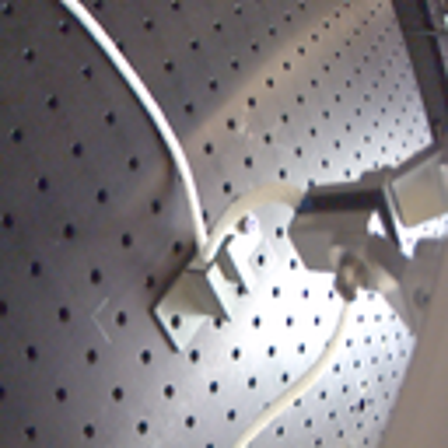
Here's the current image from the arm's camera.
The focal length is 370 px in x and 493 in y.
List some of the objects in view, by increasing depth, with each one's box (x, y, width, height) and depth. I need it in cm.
1. white cable: [60, 0, 146, 248], 19.0 cm
2. metal bracket: [154, 228, 122, 122], 22.2 cm

